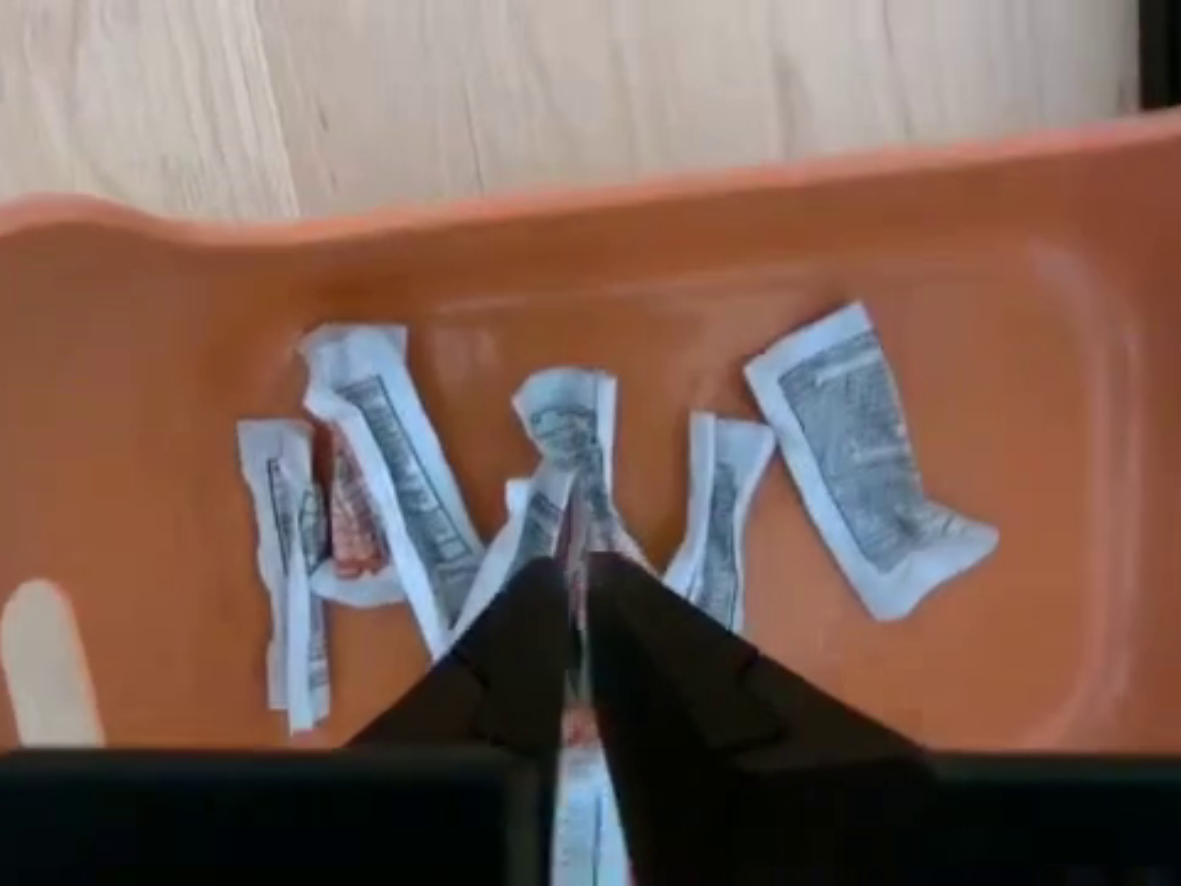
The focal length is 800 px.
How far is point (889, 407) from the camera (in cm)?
15.2
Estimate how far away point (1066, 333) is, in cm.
14.7
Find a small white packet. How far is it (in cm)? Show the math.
Pixel: (901, 542)
Endpoints: (790, 334), (938, 584)
Size in pixels = √((938 - 790)² + (584 - 334)²) = 291 px
Physical size ≈ 5.9 cm
Depth = focal length · physical size / size in pixels = 800 · 5.9 / 291 = 16.2 cm
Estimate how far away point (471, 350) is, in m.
0.156
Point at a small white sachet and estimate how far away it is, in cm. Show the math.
Pixel: (274, 441)
Endpoints: (274, 422), (311, 728)
Size in pixels = √((311 - 274)² + (728 - 422)²) = 308 px
Physical size ≈ 6.5 cm
Depth = focal length · physical size / size in pixels = 800 · 6.5 / 308 = 16.9 cm
